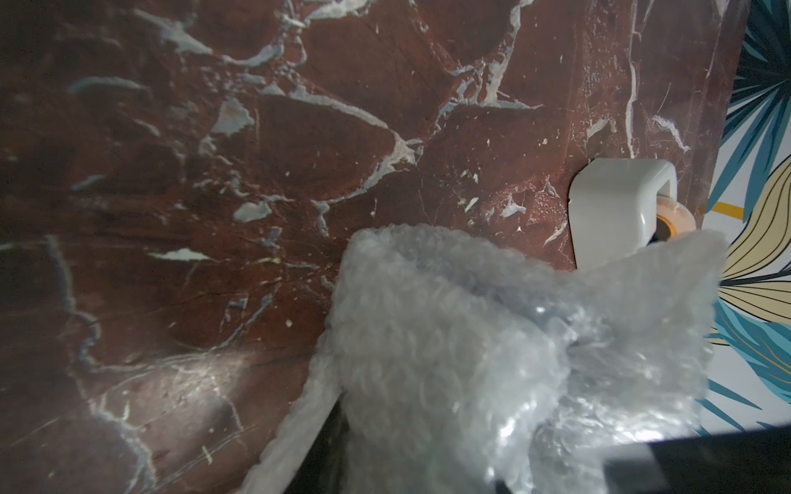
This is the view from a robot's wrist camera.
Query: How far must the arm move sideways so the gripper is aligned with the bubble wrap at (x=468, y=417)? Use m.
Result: 0.017 m to the right, roughly.
